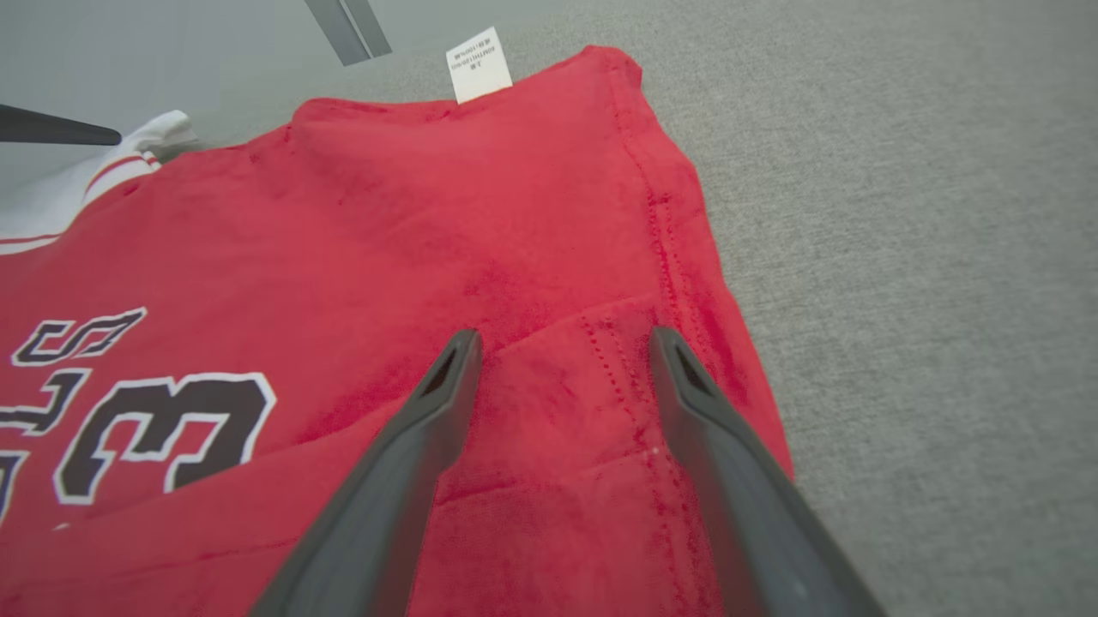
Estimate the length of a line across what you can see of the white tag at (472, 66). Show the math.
Physical size ≈ 2.6 cm
Endpoints: (450, 74), (503, 55)
Size in the image = √((503 - 450)² + (74 - 55)²) = 56 px
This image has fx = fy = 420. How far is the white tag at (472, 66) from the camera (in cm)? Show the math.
Distance from the camera = focal length × physical size / size in the image = 420 × 2.6 / 56 = 19.5 cm
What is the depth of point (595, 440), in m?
0.100
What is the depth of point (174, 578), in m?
0.099
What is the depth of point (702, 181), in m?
0.148
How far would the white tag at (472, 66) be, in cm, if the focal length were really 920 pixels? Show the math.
Distance from the camera = focal length × physical size / size in the image = 920 × 2.6 / 56 = 42.7 cm
